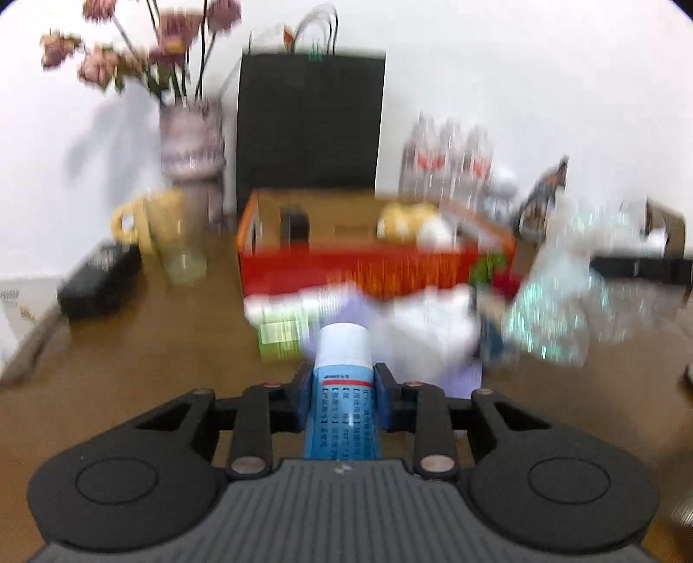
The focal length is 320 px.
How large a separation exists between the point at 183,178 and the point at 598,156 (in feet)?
3.562

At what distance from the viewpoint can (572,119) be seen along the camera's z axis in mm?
629

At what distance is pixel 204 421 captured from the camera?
0.079m

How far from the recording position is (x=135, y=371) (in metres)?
0.233

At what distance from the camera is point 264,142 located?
0.503 meters

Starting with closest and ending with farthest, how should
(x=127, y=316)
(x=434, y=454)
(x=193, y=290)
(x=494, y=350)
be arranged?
(x=434, y=454) → (x=494, y=350) → (x=127, y=316) → (x=193, y=290)

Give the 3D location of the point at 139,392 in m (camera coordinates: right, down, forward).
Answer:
(-0.166, 0.081, 0.214)

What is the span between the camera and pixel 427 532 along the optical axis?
0.133 feet

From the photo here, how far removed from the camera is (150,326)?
0.947 ft

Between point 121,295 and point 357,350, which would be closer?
point 357,350

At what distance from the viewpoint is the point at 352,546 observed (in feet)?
0.127

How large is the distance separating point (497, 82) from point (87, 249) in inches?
42.44

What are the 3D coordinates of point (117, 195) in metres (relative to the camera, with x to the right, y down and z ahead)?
(-0.527, -0.222, 0.589)

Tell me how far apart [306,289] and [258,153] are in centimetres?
31.8

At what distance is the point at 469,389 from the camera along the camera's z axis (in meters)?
0.222

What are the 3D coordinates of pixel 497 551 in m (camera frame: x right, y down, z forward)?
(0.024, 0.040, 0.034)

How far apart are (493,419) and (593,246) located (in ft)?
0.533

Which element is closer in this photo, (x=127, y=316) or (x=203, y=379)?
(x=203, y=379)

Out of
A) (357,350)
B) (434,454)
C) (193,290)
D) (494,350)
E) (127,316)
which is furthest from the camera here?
(193,290)

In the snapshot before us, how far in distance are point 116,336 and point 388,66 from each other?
26.09 inches

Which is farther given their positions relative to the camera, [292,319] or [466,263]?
[466,263]

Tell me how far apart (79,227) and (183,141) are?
42.1 centimetres

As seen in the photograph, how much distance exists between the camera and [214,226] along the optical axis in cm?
54.7
